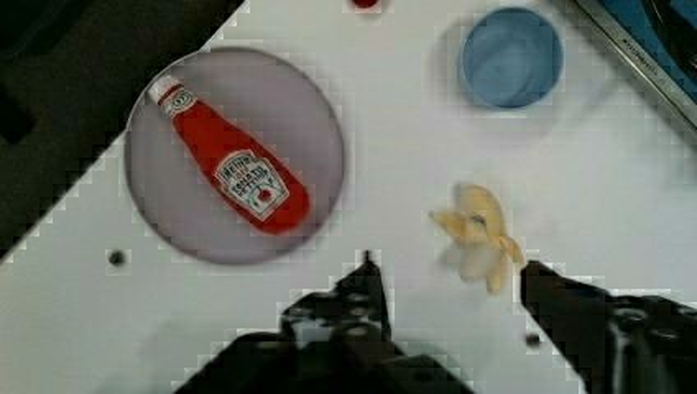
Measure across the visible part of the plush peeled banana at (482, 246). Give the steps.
True size ≈ 11.3 cm
Edge pixels: (459, 198), (502, 286)
Apparent size = √((502 − 459)² + (286 − 198)²) = 98 px
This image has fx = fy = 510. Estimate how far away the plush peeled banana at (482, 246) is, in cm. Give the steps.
Depth = focal length × true size / apparent size = 510 × 11.3 / 98 = 58.8 cm
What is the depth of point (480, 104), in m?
0.585
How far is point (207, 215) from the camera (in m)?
0.574
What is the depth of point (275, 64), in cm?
57.6
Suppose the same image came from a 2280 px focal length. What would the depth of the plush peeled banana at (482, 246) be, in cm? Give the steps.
Depth = focal length × true size / apparent size = 2280 × 11.3 / 98 = 262.9 cm
